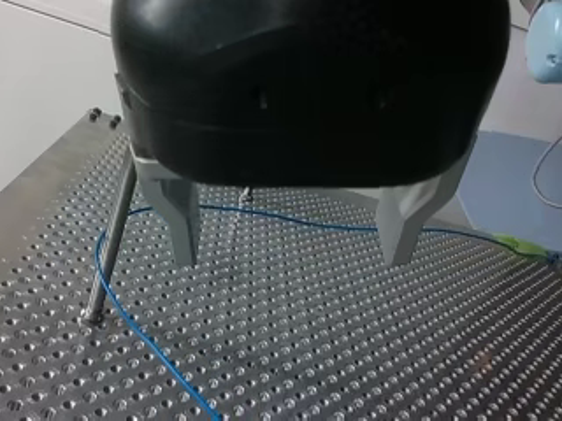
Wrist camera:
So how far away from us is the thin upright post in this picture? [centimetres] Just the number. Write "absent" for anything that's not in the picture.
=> 37.2
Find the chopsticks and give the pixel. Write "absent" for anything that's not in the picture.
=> absent
